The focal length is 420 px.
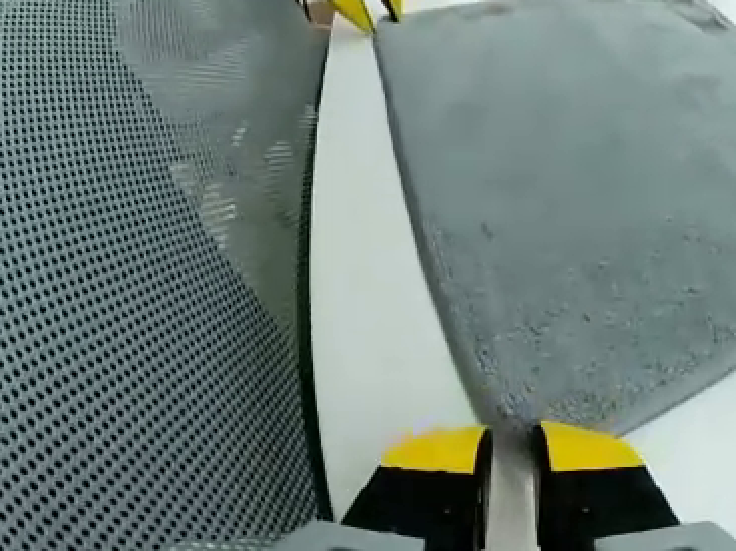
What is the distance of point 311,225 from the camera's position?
0.201 meters

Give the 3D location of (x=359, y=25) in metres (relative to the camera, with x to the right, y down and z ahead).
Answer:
(-0.019, -0.197, 0.300)

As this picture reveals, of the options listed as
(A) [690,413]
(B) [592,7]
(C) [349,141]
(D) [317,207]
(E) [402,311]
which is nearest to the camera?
(A) [690,413]

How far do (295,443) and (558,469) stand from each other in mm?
102

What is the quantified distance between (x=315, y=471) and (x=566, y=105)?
230 mm

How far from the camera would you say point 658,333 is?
0.131 meters

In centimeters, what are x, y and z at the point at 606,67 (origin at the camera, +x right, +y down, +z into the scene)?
(15.6, -14.5, 23.1)

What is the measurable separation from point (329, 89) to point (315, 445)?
0.222 meters

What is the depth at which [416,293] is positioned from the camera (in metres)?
0.168

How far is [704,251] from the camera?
0.468ft

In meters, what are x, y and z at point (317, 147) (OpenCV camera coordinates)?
(-0.031, -0.071, 0.234)

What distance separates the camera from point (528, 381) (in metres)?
0.137

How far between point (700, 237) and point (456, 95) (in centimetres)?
16.3

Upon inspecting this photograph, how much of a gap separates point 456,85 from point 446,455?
225 mm

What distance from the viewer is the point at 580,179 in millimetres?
180

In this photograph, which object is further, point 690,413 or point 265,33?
point 265,33

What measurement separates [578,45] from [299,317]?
0.889ft

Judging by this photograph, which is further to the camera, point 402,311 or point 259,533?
point 402,311

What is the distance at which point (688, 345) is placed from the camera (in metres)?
0.125

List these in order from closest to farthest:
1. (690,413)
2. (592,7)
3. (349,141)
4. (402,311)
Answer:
(690,413)
(402,311)
(349,141)
(592,7)

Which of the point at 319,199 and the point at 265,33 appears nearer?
the point at 319,199

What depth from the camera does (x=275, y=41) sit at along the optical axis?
25.0 centimetres

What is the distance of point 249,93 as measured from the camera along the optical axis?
215 mm
